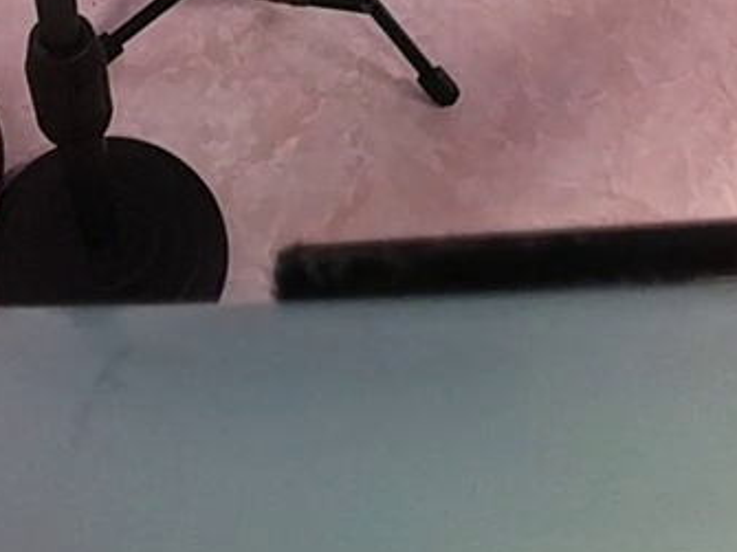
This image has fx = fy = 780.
Depth-wise, of the spot at <724, 82> and the spot at <84, 302>, the nearer is the spot at <84, 302>.
The distance between the lens and the spot at <89, 100> is 215 millimeters.
Between the spot at <25, 214> and the spot at <254, 23>, the one lying at greater depth is the spot at <254, 23>.
